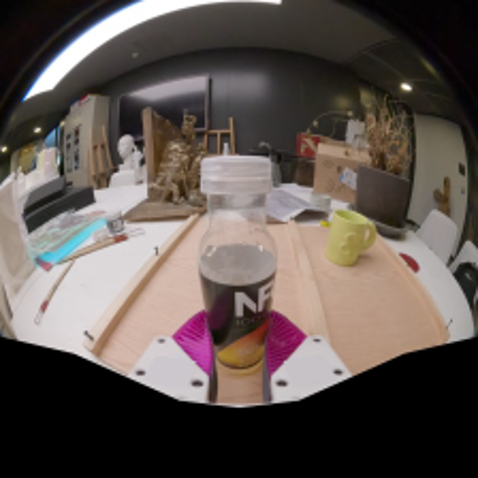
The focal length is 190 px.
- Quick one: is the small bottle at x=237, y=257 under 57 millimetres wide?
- Yes
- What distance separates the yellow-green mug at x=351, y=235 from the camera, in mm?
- 304 millimetres
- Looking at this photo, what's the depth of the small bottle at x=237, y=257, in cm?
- 8.9 centimetres
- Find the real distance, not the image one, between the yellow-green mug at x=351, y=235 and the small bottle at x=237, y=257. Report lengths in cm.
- 29.9 centimetres
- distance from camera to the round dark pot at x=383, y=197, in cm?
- 44.7 centimetres
